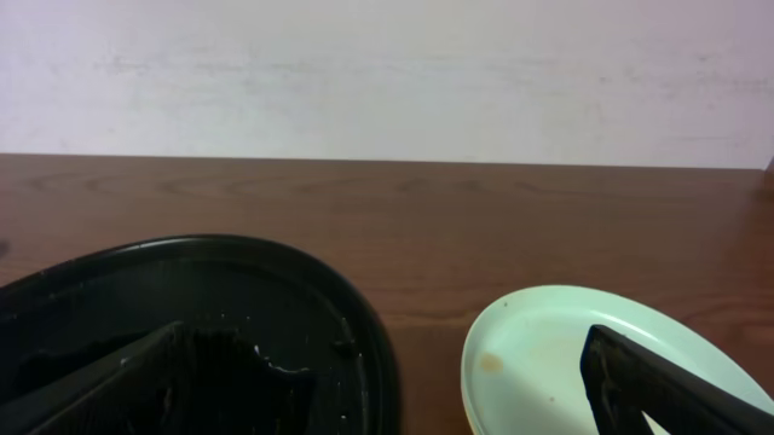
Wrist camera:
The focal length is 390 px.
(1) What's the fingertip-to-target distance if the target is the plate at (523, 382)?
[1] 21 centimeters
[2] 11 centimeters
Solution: 1
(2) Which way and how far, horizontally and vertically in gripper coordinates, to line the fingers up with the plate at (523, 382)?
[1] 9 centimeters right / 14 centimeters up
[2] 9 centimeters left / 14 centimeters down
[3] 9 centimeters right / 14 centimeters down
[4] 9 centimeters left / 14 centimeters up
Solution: 3
